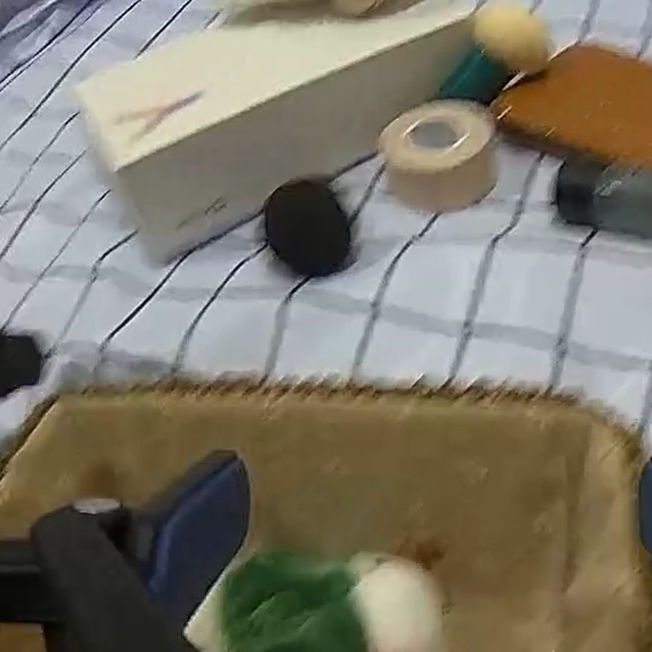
Poking the tape roll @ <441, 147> so it moves toward the image's vertical centre line: left or right side?
A: left B: right
B
Suppose the woven basket @ <512, 494> gets nudged to the left in the picture; would it end up more centred?
A: yes B: no
A
